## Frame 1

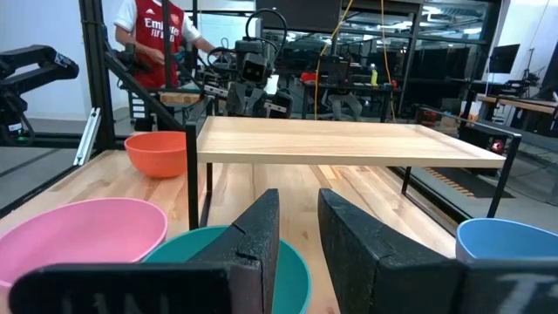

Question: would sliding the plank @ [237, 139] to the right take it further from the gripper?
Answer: no

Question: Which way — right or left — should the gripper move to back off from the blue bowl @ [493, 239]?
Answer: left

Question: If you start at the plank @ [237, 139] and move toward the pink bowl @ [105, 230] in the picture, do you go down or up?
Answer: down

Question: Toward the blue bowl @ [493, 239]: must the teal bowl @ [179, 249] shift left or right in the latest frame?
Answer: right

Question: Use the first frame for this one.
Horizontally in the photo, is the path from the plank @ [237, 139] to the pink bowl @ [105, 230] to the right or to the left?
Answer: left

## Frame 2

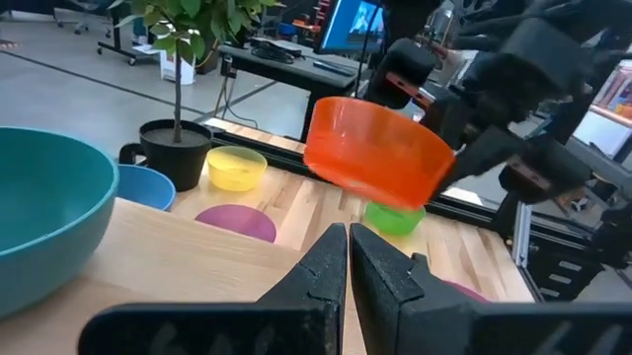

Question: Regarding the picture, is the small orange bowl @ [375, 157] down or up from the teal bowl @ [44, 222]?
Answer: up

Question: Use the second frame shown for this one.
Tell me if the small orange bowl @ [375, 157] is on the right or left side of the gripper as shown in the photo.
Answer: right

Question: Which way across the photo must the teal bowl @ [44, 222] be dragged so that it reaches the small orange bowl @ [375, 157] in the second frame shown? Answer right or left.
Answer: right

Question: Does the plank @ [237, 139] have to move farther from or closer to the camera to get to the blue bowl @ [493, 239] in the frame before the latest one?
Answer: closer

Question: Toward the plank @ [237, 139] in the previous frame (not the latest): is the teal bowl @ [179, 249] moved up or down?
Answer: up

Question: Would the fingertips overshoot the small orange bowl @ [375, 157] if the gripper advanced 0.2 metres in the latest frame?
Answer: yes

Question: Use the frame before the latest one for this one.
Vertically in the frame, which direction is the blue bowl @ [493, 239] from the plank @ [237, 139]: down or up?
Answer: down

